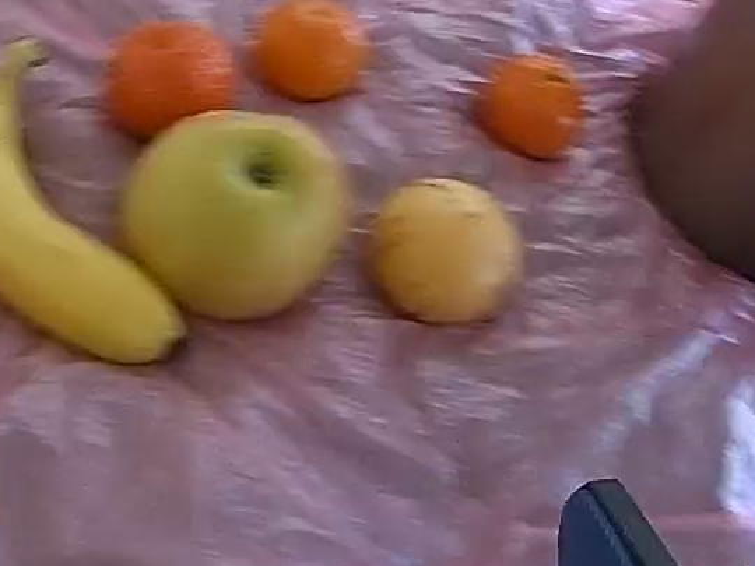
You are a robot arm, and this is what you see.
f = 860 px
<question>The yellow-green apple stays where it is. Does the pale yellow round fruit @ (x=448, y=252) need to be moved left or right to reach it?</question>
<answer>Left</answer>
<question>quick one: does the banana move right or left to get to the pale yellow round fruit @ (x=448, y=252)?</question>
<answer>Right</answer>
